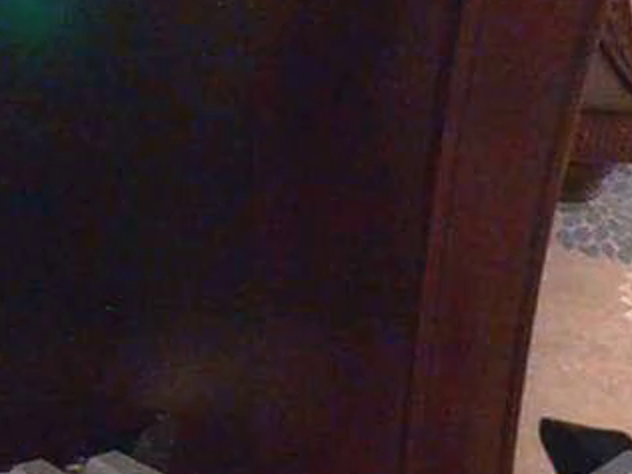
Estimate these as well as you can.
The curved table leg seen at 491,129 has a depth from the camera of 39.3 cm.
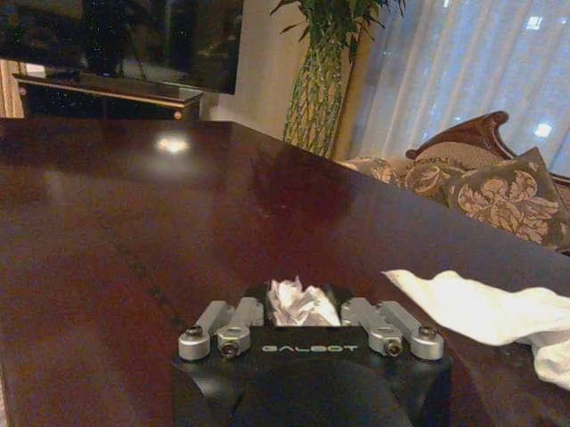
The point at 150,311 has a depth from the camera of 19.8 cm.
